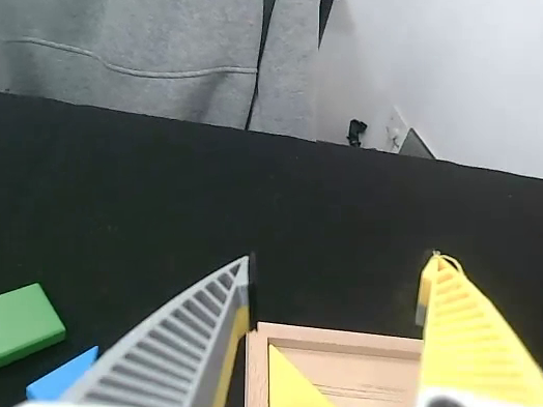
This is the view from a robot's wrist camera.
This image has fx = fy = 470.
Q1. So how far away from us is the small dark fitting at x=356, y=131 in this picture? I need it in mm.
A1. 1194 mm.

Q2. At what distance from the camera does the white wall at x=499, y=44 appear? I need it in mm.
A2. 805 mm.

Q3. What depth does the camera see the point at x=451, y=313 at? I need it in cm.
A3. 10.5 cm.

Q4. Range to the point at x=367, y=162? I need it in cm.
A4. 45.3 cm.

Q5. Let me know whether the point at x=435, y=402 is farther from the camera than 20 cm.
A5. No.

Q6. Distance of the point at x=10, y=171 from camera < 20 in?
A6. Yes.

